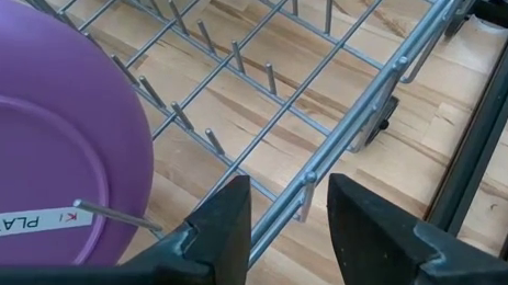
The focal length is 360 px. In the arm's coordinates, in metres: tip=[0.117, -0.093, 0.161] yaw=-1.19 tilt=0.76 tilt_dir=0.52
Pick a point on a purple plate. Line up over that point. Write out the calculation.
Purple plate: at (30, 132)
Spot straight below the gripper: (305, 243)
Offset right in the image ≈ -0.114 m
Offset up in the image ≈ 0.033 m
Image right, in the arm's axes = (cos(yaw), sin(yaw)) = (cos(-1.19), sin(-1.19)) = (0.372, -0.928)
Image up, in the arm's axes = (-sin(yaw), cos(yaw)) = (0.928, 0.372)
Move = offset right × image right + offset up × image up = -0.114 × (0.372, -0.928) + 0.033 × (0.928, 0.372) = (-0.012, 0.118) m
Goal = tip + move = (0.117, -0.093) + (-0.012, 0.118) = (0.105, 0.025) m
Length of the move = √((-0.012)² + 0.118²) = 0.119 m
Lined up before moving (within 0.02 m)? 0.119 ≥ 0.02, so no
